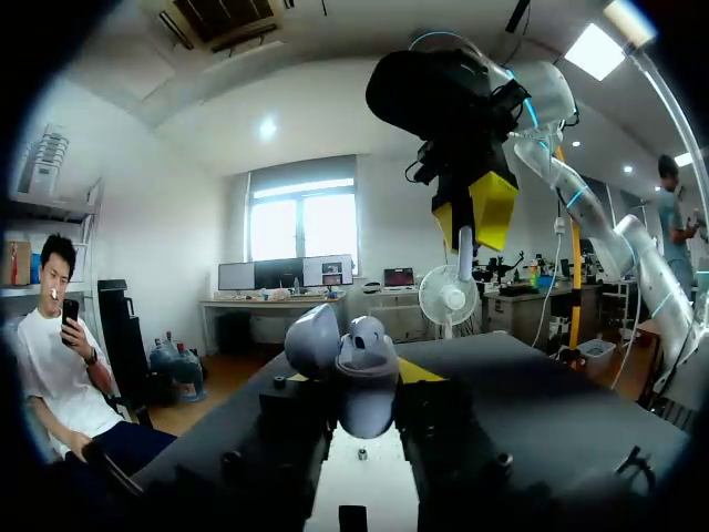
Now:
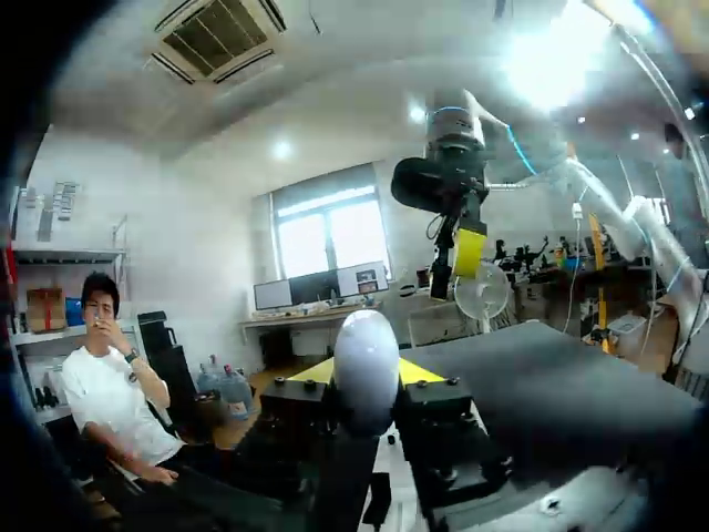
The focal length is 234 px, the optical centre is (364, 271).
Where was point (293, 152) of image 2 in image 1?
[277, 133]
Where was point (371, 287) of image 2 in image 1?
[336, 280]
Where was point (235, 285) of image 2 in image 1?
[200, 262]
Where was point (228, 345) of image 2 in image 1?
[185, 322]
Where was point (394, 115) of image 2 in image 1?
hidden
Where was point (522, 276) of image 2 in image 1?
[492, 287]
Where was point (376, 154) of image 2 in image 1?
[360, 147]
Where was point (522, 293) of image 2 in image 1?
[490, 304]
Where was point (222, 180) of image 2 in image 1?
[203, 152]
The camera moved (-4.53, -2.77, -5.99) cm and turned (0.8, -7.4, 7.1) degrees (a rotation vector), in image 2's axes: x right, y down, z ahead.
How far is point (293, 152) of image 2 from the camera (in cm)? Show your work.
Match in image 1: (277, 133)
Lens distortion: too large to triangulate
Depth by eye ~ 232.7 cm
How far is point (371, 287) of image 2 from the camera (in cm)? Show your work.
Match in image 1: (336, 280)
Lens distortion: small
Corrected for the turn = (336, 280) rotated by (-0.8, 7.4, -7.1) degrees = (368, 285)
Disparity in x = 368 - 371 = -3 px, too small to triangulate
Depth by eye ~ 267.0 cm
